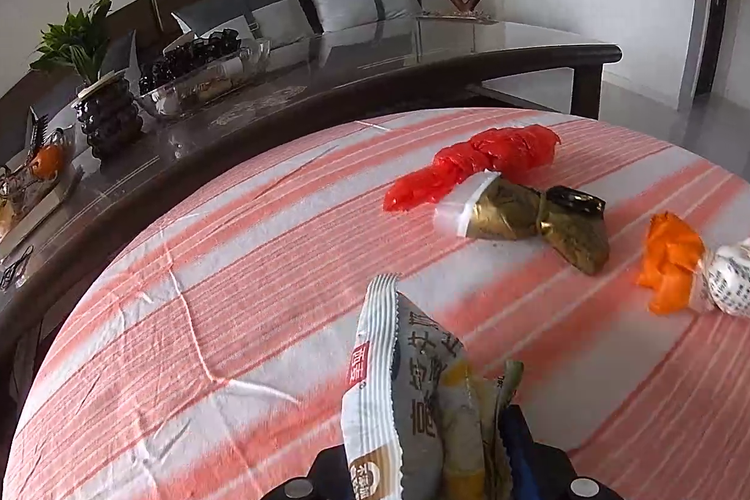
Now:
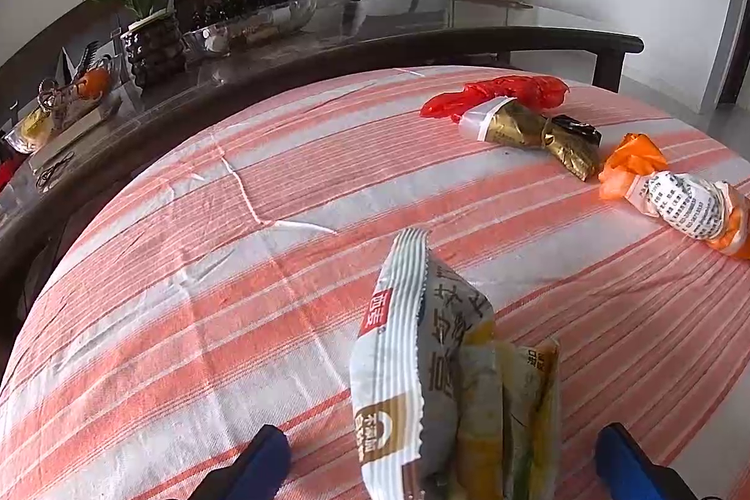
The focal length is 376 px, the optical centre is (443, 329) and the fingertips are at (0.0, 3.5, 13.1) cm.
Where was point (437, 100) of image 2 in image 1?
[404, 185]
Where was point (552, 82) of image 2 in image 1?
[540, 136]
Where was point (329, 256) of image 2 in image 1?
[294, 438]
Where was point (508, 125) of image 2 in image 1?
[493, 218]
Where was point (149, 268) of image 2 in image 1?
[110, 431]
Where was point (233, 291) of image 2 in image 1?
[197, 482]
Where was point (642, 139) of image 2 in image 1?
[671, 220]
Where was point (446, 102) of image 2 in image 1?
[415, 185]
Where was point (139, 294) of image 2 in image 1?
[106, 466]
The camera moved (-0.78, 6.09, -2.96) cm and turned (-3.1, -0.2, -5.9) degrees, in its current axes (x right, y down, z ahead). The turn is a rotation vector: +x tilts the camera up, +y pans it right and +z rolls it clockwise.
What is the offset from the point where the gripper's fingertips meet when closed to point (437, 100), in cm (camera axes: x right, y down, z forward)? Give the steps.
Same point in image 1: (404, 185)
Lens distortion: too large to triangulate
Depth ≈ 21.0 cm
Right of the camera ≈ -0.4 cm
Down from the camera ≈ -14.7 cm
From the fingertips = (right, down, depth) - fingertips = (-0.4, -14.7, 21.0) - (0.0, 3.5, 13.1) = (-0.4, -18.2, 7.9) cm
Between the fingers? no
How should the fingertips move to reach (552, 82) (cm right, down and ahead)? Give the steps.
Same point in image 1: (540, 136)
Lens distortion: too large to triangulate
Depth ≈ 23.4 cm
Right of the camera ≈ 8.4 cm
Down from the camera ≈ -18.9 cm
From the fingertips = (right, down, depth) - fingertips = (8.4, -18.9, 23.4) - (0.0, 3.5, 13.1) = (8.4, -22.4, 10.3) cm
Between the fingers? no
